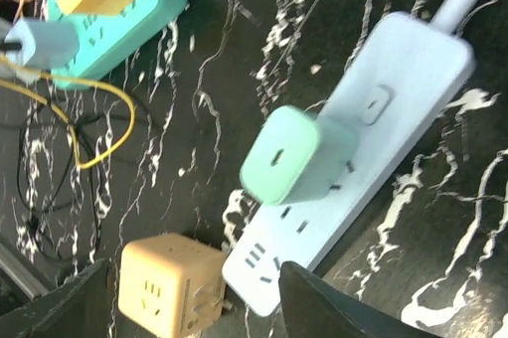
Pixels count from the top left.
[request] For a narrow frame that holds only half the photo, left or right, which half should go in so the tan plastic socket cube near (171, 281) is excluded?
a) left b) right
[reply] b)
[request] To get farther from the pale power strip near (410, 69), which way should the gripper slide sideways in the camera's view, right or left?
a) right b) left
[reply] b)
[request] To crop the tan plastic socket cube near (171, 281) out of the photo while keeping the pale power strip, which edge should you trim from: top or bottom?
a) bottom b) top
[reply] a)
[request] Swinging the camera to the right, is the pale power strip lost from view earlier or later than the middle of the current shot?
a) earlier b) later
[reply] b)
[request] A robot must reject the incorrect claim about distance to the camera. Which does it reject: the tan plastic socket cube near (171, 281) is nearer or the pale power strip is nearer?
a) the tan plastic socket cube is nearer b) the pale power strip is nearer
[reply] a)
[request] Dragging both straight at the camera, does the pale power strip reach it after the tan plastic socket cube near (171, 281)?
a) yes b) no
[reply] b)
